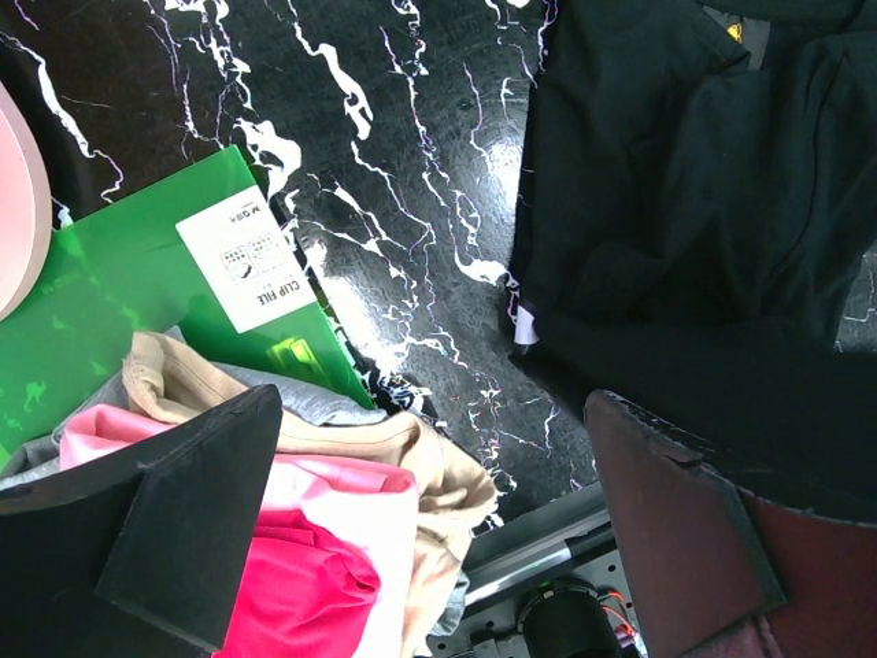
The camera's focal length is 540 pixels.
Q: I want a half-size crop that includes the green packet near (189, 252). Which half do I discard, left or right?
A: Right.
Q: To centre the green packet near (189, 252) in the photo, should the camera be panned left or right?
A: Left.
